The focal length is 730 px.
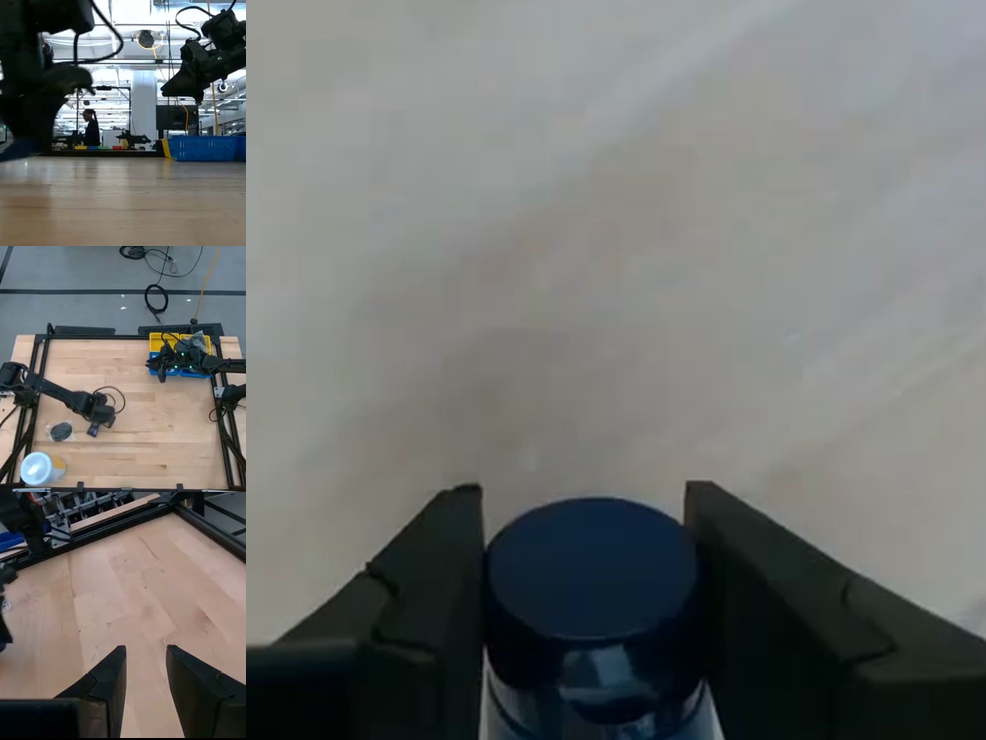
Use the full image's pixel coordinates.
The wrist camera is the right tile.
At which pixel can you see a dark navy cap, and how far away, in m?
[587,606], 0.088 m

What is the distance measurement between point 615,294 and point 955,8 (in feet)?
0.232

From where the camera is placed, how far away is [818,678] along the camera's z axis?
2.59 inches

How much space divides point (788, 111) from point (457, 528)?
3.28 inches

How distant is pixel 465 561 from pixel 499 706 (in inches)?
1.08

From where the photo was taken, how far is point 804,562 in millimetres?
80

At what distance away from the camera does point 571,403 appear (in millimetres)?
121

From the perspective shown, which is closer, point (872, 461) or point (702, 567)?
point (702, 567)

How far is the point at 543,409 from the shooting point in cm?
12.0

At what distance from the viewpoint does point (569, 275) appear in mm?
117

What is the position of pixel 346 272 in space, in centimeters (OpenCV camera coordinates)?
(-4.2, -1.5, 10.9)

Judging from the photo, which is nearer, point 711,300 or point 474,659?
point 474,659

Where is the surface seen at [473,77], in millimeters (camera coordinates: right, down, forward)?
(-22, -44, 109)

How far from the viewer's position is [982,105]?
0.420 feet

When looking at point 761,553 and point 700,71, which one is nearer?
point 761,553

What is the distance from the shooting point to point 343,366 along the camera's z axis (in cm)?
11.2

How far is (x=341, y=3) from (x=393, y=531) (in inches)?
3.24

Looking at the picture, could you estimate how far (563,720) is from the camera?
0.291 ft
